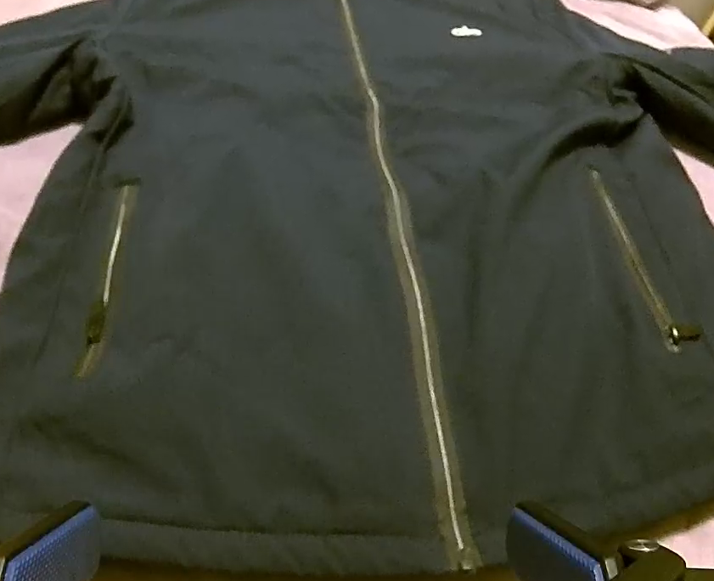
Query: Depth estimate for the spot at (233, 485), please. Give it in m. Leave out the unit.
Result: 0.265
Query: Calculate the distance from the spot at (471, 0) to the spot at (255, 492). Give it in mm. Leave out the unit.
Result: 600
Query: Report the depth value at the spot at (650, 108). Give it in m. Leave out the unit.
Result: 0.546
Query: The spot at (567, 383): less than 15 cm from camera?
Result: no
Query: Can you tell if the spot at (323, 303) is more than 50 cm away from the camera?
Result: no
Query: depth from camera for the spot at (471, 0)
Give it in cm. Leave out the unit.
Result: 65.8
